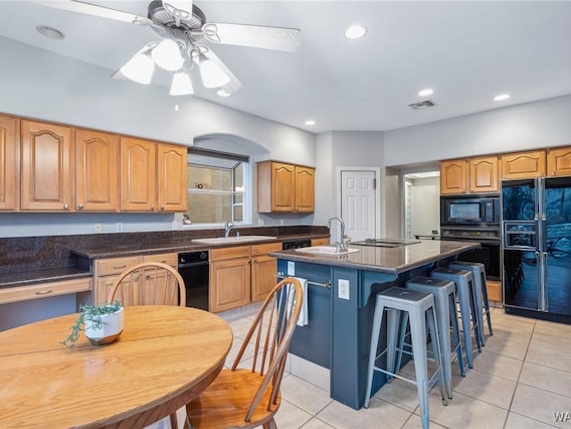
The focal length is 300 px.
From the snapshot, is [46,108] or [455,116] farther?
[455,116]

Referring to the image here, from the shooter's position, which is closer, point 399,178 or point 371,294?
point 371,294

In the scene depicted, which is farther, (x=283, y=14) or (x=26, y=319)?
(x=26, y=319)

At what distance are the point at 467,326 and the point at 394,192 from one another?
11.0ft

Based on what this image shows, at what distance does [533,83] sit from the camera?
3246 millimetres

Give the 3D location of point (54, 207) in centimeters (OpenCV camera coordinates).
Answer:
(-204, -6, 266)

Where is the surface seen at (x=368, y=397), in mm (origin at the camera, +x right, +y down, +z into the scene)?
(549, 1206, 1968)

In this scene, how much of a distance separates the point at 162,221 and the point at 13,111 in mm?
1659

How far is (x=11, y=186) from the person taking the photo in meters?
2.44

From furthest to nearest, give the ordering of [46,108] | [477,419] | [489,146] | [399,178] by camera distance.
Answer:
[399,178], [489,146], [46,108], [477,419]

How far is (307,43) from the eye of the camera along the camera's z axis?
98.6 inches

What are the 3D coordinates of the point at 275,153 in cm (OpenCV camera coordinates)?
(-15, -94, 463)

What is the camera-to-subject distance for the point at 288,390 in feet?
7.20

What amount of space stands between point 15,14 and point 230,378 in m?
2.91

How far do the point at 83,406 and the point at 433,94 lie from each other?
4.11 meters

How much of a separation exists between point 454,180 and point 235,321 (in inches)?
143

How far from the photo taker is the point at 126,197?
10.1 ft

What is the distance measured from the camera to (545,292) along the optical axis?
3379 mm

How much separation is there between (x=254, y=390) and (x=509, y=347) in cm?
268

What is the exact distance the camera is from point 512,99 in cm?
368

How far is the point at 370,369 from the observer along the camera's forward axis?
77.0 inches

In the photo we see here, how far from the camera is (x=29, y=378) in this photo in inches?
38.1

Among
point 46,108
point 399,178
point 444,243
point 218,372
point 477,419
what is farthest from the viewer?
point 399,178
